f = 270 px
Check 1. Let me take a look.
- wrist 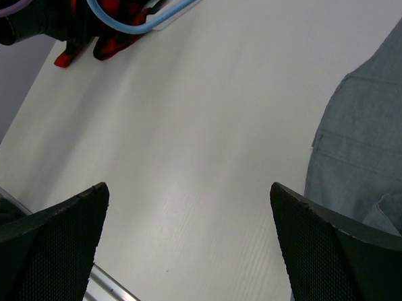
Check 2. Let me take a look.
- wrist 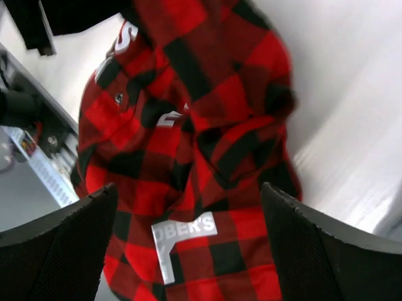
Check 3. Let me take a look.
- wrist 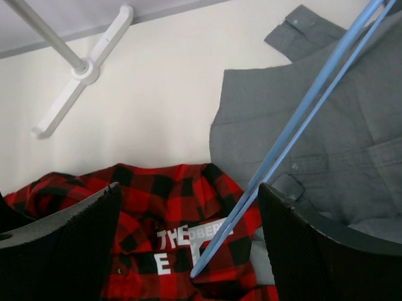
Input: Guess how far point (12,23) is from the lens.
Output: About 0.620 meters from the camera.
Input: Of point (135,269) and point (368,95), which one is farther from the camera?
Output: It would be point (135,269).
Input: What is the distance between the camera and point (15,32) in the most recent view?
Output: Its depth is about 0.646 meters.
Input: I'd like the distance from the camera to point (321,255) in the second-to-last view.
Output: Estimated at 0.082 meters.
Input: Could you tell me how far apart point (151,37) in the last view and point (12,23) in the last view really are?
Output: My estimate is 0.340 meters.
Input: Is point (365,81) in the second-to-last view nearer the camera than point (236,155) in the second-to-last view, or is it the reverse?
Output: Point (236,155) in the second-to-last view is in front.
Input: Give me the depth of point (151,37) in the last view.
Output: Point (151,37) in the last view sits about 0.617 meters away.
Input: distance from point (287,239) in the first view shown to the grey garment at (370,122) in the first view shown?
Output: Estimated: 0.282 meters.
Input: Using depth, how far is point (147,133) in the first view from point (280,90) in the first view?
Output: About 0.239 meters.
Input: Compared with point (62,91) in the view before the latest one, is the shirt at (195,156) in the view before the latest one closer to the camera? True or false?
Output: true
